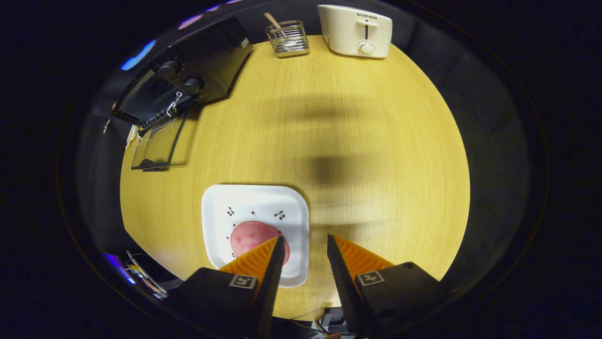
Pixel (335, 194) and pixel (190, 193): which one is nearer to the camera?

Pixel (335, 194)

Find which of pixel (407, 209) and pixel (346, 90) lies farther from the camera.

Pixel (346, 90)

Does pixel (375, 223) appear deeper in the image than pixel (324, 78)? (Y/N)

N

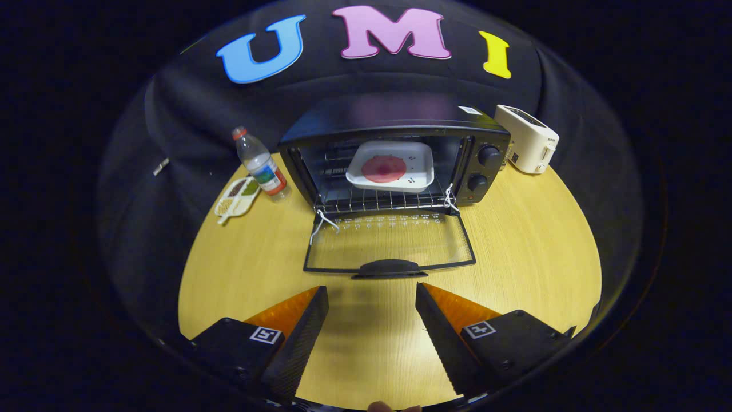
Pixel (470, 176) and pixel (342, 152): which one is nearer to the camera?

Pixel (470, 176)

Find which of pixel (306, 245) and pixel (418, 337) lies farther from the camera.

Pixel (306, 245)

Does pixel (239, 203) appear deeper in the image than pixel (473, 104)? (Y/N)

N

